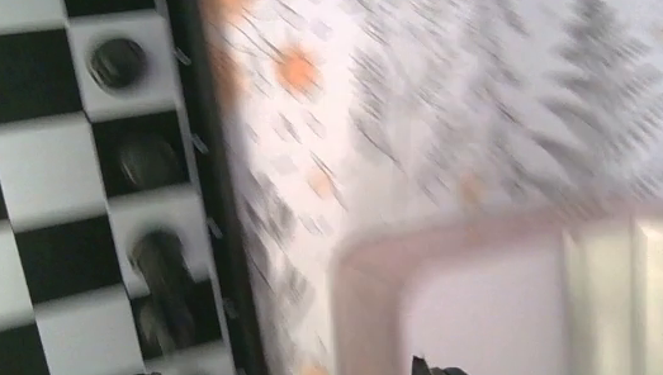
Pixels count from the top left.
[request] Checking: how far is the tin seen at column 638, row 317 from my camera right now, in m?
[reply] 0.313 m from the camera.
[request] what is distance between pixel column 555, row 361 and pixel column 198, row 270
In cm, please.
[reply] It's about 22.0 cm.
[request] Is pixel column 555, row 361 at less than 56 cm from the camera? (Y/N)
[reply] Y
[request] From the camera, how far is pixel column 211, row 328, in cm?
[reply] Estimated at 20.4 cm.
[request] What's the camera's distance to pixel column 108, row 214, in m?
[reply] The depth is 0.186 m.
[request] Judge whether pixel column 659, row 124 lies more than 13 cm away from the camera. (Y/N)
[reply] Y
